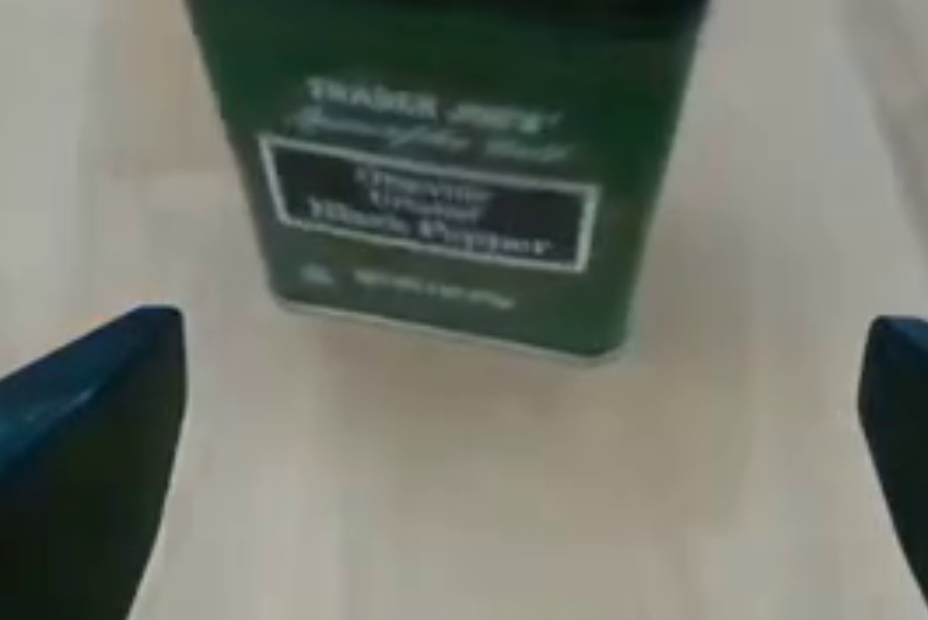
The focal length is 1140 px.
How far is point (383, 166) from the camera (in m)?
0.140
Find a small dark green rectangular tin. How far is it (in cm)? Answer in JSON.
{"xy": [442, 57], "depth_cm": 12.2}
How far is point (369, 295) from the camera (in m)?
0.167
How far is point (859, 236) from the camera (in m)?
0.186
